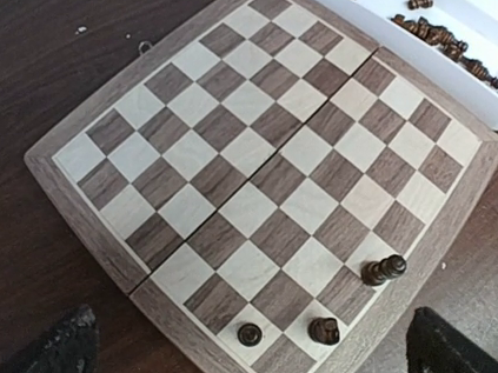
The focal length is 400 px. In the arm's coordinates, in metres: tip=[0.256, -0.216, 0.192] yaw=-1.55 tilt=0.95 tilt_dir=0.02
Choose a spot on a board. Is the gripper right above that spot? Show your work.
Board: pixel (269, 157)
Where the gripper would land: (252, 334)
Error right in the picture: about 0.011 m
Error up in the picture: about 0.124 m
Picture right, in the arm's axes = (cos(yaw), sin(yaw)) = (cos(-1.55), sin(-1.55)) = (0.021, -1.000)
Picture up, in the arm's axes = (-sin(yaw), cos(yaw)) = (1.000, 0.021)
Move = error right * picture right + error up * picture up = 0.011 * (0.021, -1.000) + 0.124 * (1.000, 0.021) = (0.124, -0.008) m
Target = tip + move = (0.256, -0.216) + (0.124, -0.008) = (0.380, -0.224) m
Length of the move = sqrt(0.124^2 + (-0.008)^2) = 0.124 m
Lined up (within 0.02 m)? 0.124 >= 0.02, so no
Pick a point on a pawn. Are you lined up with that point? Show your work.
Pawn: pixel (324, 328)
Where the gripper would land: (252, 334)
Error right in the picture: about 0.040 m
Error up in the picture: about 0.002 m
Picture right, in the arm's axes = (cos(yaw), sin(yaw)) = (cos(-1.55), sin(-1.55)) = (0.021, -1.000)
Picture up, in the arm's axes = (-sin(yaw), cos(yaw)) = (1.000, 0.021)
Move = error right * picture right + error up * picture up = 0.040 * (0.021, -1.000) + 0.002 * (1.000, 0.021) = (0.003, -0.040) m
Target = tip + move = (0.256, -0.216) + (0.003, -0.040) = (0.259, -0.256) m
Length of the move = sqrt(0.003^2 + (-0.040)^2) = 0.040 m
Lined up (within 0.02 m)? 0.040 >= 0.02, so no
